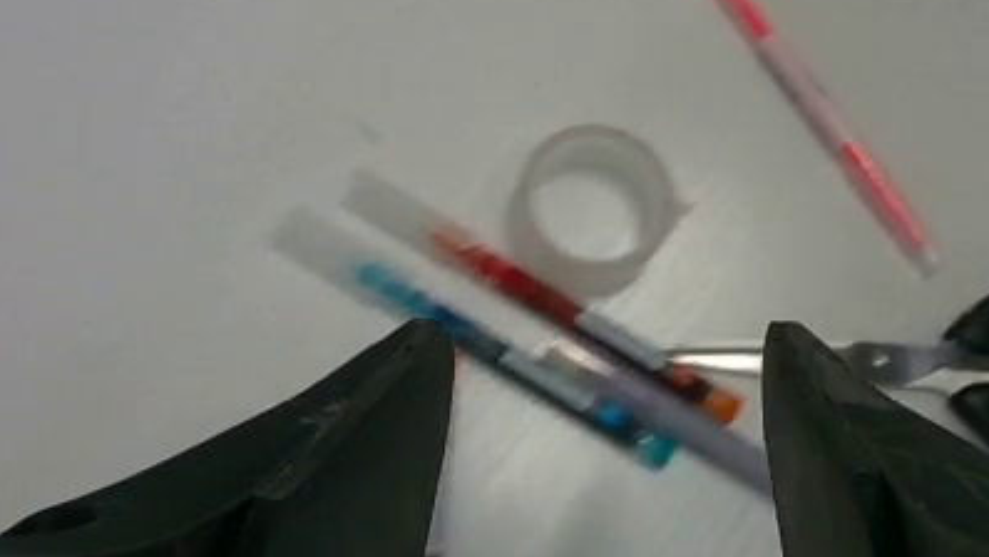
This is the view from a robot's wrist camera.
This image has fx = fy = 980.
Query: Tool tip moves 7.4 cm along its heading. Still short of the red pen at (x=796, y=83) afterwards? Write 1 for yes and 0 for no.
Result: 1
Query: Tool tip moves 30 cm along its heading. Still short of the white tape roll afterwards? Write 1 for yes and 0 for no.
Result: 0
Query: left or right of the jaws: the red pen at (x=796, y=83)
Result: right
